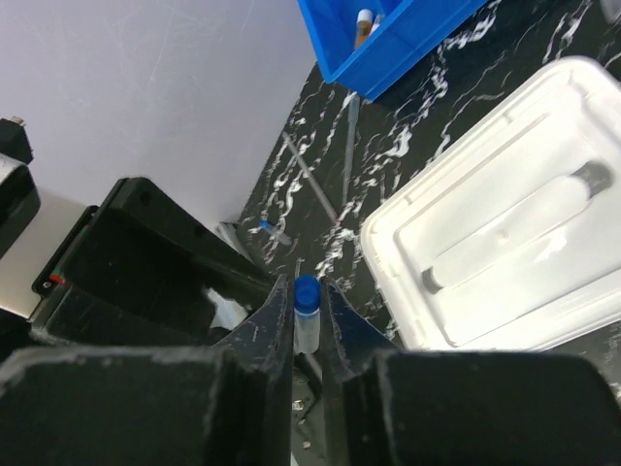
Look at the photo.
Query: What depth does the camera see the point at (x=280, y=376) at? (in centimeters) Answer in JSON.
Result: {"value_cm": 8}
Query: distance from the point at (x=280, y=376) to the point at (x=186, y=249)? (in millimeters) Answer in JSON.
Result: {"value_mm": 132}
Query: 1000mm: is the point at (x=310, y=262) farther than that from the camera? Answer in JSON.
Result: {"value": false}
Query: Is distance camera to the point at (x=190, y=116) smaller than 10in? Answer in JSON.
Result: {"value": false}
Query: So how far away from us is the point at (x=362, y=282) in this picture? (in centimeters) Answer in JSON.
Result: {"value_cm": 50}
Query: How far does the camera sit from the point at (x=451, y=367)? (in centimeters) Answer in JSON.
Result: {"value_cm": 3}
